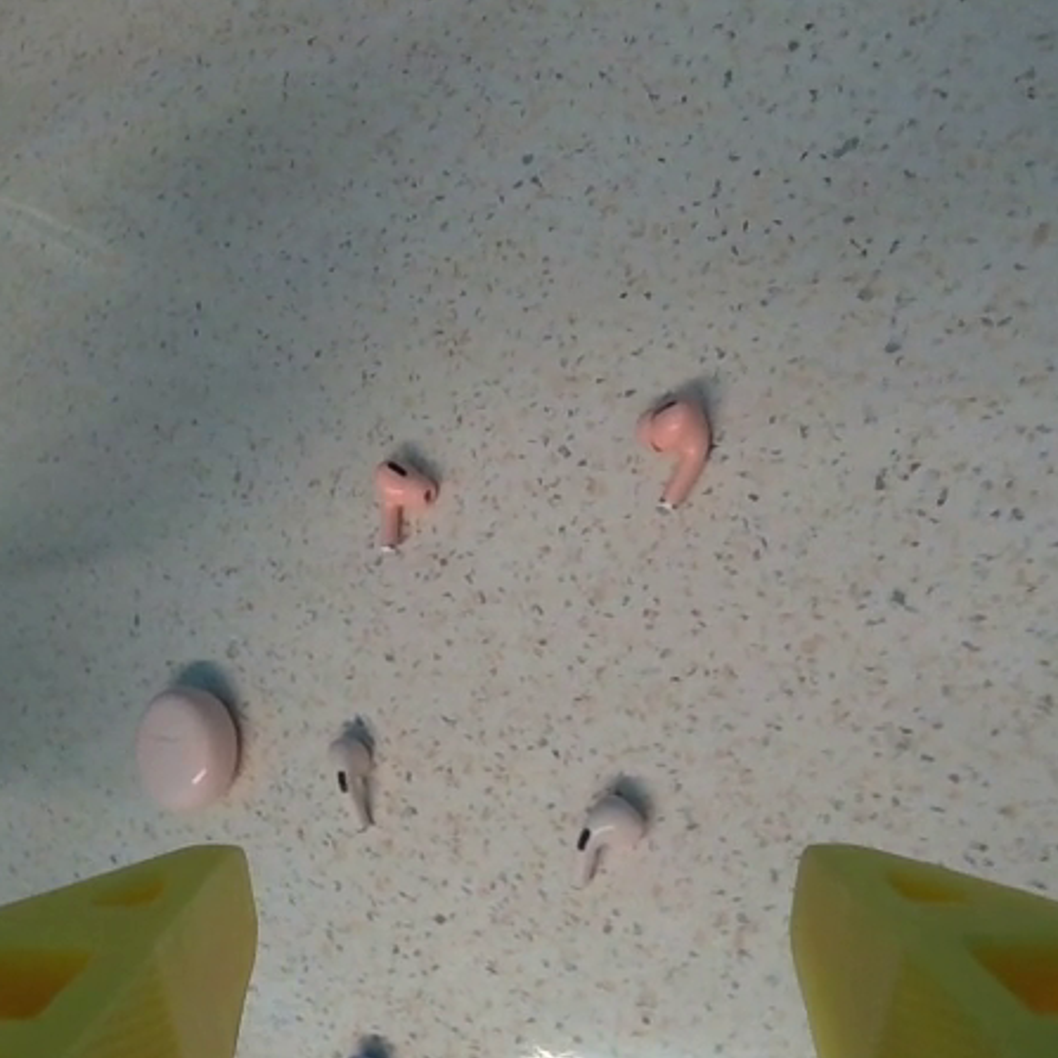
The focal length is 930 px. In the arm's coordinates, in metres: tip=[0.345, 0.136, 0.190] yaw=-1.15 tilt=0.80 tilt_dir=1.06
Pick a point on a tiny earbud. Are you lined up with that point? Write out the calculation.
Tiny earbud: at (675, 429)
Spot straight below the gripper: (875, 763)
Error right in the image ≈ -0.045 m
Error up in the image ≈ 0.095 m
Image right, in the arm's axes = (cos(yaw), sin(yaw)) = (cos(-1.15), sin(-1.15)) = (0.408, -0.913)
Image up, in the arm's axes = (-sin(yaw), cos(yaw)) = (0.913, 0.408)
Move = error right × image right + error up × image up = -0.045 × (0.408, -0.913) + 0.095 × (0.913, 0.408) = (0.068, 0.080) m
New position = tip + move = (0.345, 0.136) + (0.068, 0.080) = (0.413, 0.216) m
Distance to move = √(0.068² + 0.080²) = 0.105 m
Lined up (within 0.02 m)? 0.105 ≥ 0.02, so no
